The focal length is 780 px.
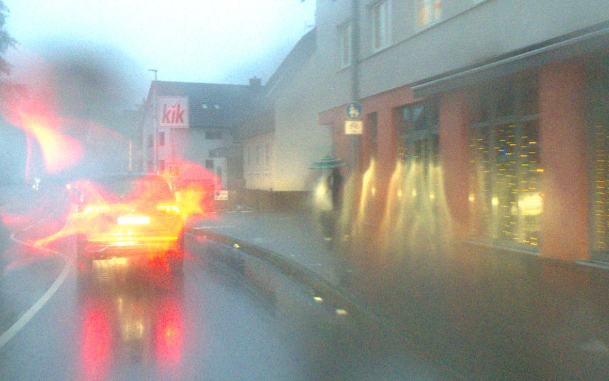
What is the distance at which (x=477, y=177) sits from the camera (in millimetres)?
15764

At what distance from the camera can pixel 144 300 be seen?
40.4 feet

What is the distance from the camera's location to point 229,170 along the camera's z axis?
68492 millimetres

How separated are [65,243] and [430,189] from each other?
8.65m

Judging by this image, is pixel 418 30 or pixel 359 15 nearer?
pixel 418 30

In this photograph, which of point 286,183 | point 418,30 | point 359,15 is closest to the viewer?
point 418,30

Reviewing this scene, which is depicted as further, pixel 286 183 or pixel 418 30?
pixel 286 183

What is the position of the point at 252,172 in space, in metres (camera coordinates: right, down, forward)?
(-2.71, -0.90, 40.58)

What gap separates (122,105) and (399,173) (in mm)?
8995

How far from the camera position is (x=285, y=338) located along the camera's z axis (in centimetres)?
3474

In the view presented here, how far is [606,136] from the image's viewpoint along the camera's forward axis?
466 inches

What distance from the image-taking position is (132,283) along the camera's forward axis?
12216 millimetres

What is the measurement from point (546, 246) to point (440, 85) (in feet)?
14.8

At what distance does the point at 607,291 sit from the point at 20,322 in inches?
325

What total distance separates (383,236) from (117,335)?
947 cm

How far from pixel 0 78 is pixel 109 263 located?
29854 millimetres

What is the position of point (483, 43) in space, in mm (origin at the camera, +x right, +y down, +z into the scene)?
(3302, -2587, 14703)

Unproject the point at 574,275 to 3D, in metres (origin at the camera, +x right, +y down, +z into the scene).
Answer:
(4.04, 1.20, 12.09)

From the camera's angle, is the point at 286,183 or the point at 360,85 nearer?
the point at 360,85

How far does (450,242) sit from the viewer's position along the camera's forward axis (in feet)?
53.4

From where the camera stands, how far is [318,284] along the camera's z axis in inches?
426

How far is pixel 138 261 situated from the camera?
40.1 feet

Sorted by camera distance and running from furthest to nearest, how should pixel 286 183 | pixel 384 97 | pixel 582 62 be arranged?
1. pixel 286 183
2. pixel 384 97
3. pixel 582 62
